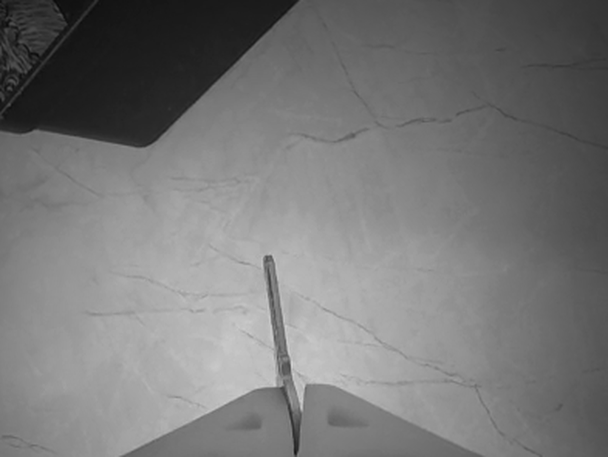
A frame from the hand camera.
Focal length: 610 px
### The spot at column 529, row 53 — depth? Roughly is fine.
18cm

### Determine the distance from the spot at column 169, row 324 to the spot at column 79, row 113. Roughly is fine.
9cm

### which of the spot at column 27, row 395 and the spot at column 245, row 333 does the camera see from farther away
The spot at column 27, row 395

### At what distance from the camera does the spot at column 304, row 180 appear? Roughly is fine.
21cm

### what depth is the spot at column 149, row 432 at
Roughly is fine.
24cm

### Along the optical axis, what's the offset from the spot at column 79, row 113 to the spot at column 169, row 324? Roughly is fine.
4cm

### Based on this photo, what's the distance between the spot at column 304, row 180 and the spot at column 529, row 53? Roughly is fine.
8cm

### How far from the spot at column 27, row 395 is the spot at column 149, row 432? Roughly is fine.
7cm

